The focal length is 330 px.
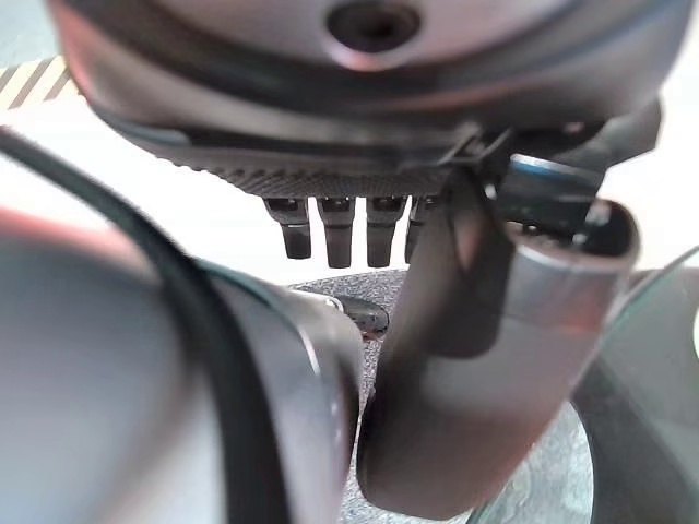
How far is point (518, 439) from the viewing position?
68 millimetres

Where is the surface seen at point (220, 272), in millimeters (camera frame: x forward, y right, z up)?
(62, -28, 1)

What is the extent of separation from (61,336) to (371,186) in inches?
2.51

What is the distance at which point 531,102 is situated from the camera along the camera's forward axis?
5.2 centimetres

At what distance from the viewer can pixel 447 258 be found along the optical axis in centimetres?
6.4

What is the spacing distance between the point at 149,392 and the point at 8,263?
0.097 ft

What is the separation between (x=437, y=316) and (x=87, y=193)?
0.246ft

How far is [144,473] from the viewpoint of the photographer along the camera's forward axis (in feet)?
0.208

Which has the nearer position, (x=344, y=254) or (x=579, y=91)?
(x=579, y=91)

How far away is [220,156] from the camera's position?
6.3cm

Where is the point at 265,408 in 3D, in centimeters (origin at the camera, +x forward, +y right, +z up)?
(5.8, -1.8, -2.3)

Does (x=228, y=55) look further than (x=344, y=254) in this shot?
No

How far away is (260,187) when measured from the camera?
0.274 feet

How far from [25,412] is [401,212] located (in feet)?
0.366

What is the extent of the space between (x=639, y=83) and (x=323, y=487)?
91mm

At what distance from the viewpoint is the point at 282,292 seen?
0.071 metres

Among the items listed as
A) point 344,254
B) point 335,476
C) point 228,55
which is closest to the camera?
point 228,55

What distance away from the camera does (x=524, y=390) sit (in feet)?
0.200

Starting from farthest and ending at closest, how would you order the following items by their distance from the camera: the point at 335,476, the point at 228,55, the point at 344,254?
the point at 344,254 > the point at 335,476 > the point at 228,55

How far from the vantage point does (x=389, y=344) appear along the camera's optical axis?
0.084 meters

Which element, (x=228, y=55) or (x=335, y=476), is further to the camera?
(x=335, y=476)

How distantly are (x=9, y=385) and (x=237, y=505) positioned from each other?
38mm

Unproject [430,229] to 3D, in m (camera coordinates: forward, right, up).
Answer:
(0.073, 0.014, 0.010)
